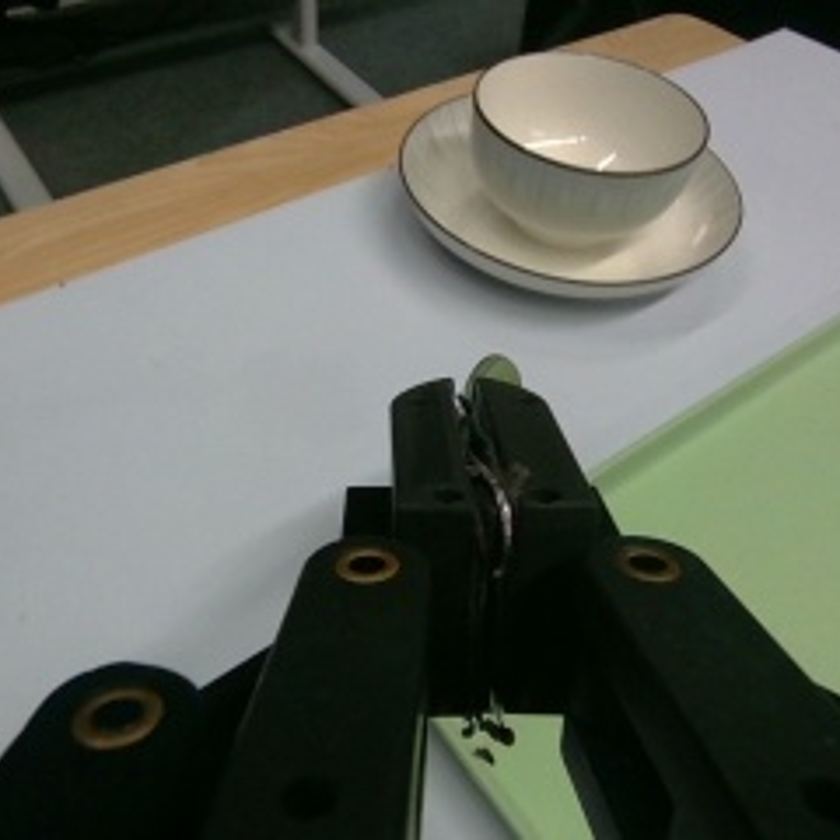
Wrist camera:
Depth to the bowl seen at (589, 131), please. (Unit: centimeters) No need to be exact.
Looks like 41 centimeters.
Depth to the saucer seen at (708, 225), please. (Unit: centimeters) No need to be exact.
Looks like 39 centimeters.
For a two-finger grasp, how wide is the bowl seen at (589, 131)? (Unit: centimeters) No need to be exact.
Roughly 11 centimeters.
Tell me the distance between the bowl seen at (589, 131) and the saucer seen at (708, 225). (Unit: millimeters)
81 millimeters or so.
